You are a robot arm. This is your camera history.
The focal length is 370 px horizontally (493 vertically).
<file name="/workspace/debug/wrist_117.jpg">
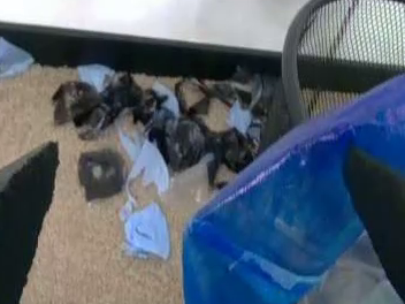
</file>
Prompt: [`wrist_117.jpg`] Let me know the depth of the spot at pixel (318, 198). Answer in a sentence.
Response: The spot at pixel (318, 198) appears at a camera distance of 13.7cm.

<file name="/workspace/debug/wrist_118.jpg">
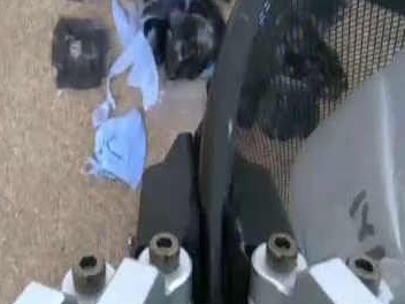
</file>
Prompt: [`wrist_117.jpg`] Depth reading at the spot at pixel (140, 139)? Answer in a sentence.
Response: In camera coordinates, the spot at pixel (140, 139) has a depth of 51.0cm.

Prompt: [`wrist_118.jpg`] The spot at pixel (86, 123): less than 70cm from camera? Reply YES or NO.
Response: YES

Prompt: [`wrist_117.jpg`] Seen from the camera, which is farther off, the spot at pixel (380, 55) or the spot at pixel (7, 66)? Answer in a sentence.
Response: Between the spot at pixel (380, 55) and the spot at pixel (7, 66), the object deeper in the scene is the spot at pixel (7, 66).

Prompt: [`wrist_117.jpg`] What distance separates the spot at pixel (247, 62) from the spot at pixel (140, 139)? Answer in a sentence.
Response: From the spot at pixel (247, 62) to the spot at pixel (140, 139) it is 20.9cm.

